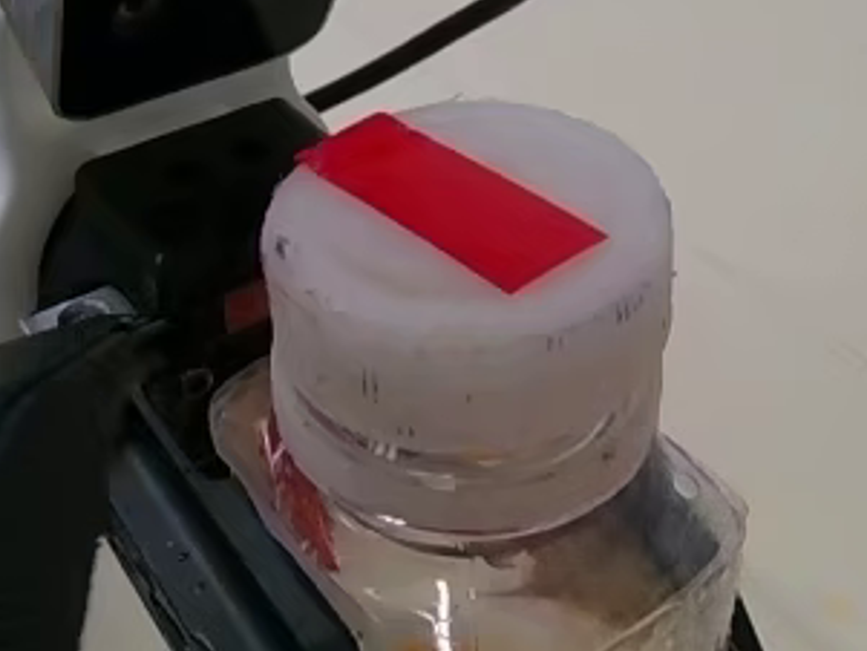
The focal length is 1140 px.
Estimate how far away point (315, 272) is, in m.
0.104
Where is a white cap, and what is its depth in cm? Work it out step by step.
Position in the image: (470, 260)
Edges: (275, 319), (669, 319)
Size in the image = 669 - 275 = 394 px
True size: about 3.7 cm
Distance from the camera = focal length * true size / size in the image = 1140 * 3.7 / 394 = 10.7 cm
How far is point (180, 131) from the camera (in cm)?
17.6
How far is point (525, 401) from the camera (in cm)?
10.0
